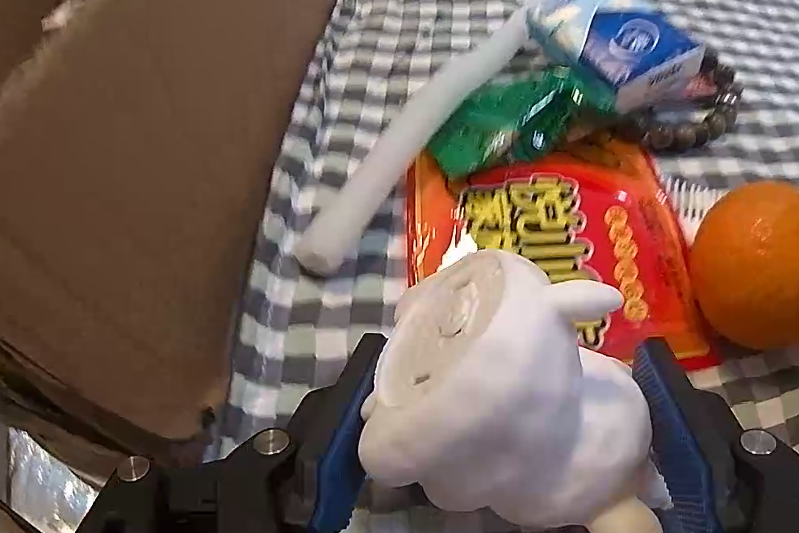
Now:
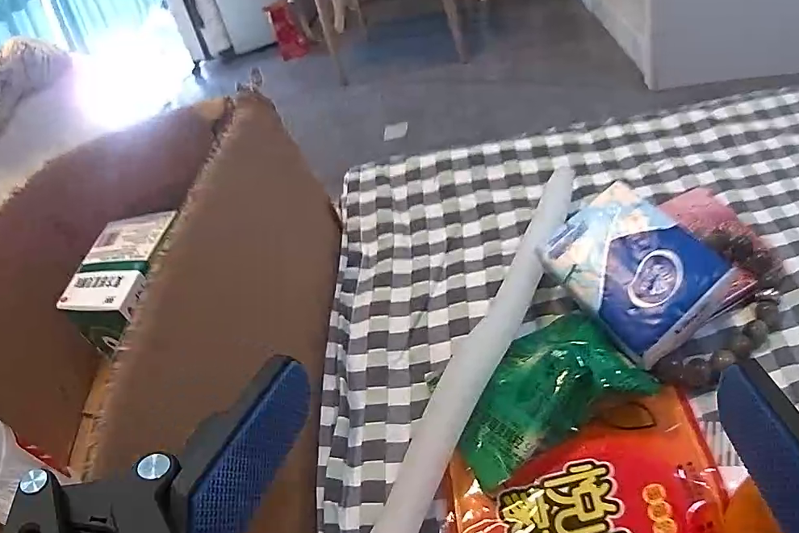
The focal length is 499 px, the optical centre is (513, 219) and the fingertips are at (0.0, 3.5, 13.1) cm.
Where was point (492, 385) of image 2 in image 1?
[469, 102]
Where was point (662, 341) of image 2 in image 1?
[636, 83]
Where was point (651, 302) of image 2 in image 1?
[629, 53]
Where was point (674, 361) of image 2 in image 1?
[641, 122]
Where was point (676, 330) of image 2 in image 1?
[650, 80]
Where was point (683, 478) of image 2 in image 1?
[645, 211]
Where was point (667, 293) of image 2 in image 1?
[643, 50]
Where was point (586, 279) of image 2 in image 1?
[571, 31]
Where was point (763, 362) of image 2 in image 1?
[718, 150]
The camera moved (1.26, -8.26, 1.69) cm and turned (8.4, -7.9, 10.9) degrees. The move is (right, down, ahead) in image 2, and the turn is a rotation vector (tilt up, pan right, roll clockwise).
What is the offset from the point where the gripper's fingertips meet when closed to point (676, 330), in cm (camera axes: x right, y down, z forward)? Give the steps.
Same point in image 1: (650, 80)
Lens distortion: too large to triangulate
Estimated depth: about 17.6 cm
Right of the camera: about 6.1 cm
Down from the camera: about 4.1 cm
From the fingertips = (right, down, depth) - fingertips = (6.1, 4.1, 17.6) - (0.0, 3.5, 13.1) = (6.1, 0.6, 4.5) cm
Between the fingers? no
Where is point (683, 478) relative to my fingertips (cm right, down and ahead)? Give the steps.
Same point in image 1: (645, 211)
Lens distortion: too large to triangulate
Estimated depth: about 15.6 cm
Right of the camera: about 6.2 cm
Down from the camera: about 9.4 cm
From the fingertips = (right, down, depth) - fingertips = (6.2, 9.4, 15.6) - (0.0, 3.5, 13.1) = (6.2, 5.9, 2.5) cm
Between the fingers? no
